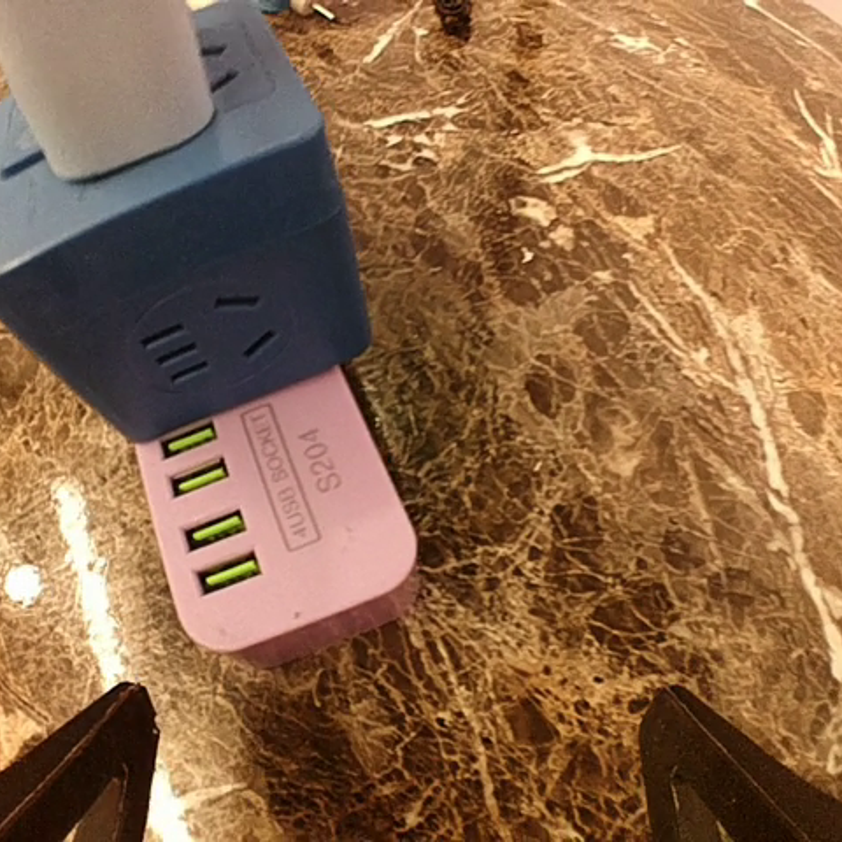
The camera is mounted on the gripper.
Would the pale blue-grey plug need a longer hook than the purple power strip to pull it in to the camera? no
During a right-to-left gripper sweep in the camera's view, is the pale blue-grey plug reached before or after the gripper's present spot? after
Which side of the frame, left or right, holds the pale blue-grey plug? left
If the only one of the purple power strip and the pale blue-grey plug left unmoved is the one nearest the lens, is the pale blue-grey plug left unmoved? yes
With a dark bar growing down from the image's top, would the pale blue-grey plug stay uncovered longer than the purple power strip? no
